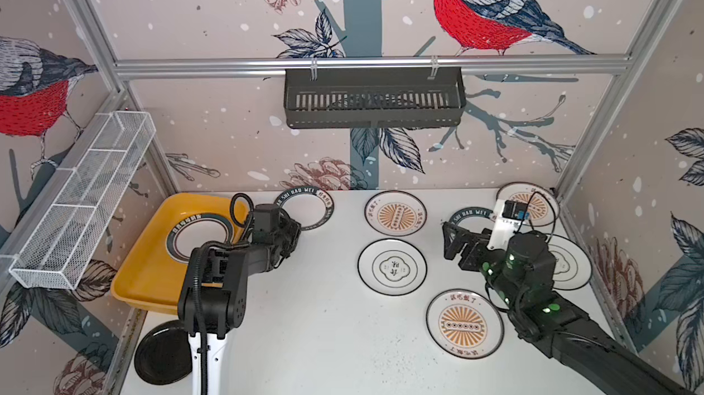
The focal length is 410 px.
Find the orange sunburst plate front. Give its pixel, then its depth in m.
(464, 323), 0.951 m
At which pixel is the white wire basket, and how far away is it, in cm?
(65, 233), 73.5 cm
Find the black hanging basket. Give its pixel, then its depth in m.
(346, 101), 1.074 m
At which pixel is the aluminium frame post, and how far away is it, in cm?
(136, 102), 101.2 cm
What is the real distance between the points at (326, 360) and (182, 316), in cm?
37.3
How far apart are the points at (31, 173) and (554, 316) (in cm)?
91.4
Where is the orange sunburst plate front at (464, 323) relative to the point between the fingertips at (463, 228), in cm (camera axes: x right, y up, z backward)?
4.4, -22.3, -14.4
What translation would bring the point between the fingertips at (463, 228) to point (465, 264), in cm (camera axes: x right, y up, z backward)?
-2.2, -6.5, 8.7
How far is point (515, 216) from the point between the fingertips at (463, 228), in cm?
13.7
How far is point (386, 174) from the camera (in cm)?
122.4
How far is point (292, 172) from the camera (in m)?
1.213
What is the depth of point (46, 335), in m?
0.763
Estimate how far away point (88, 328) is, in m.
0.870
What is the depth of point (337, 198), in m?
1.231
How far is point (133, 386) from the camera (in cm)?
86.9
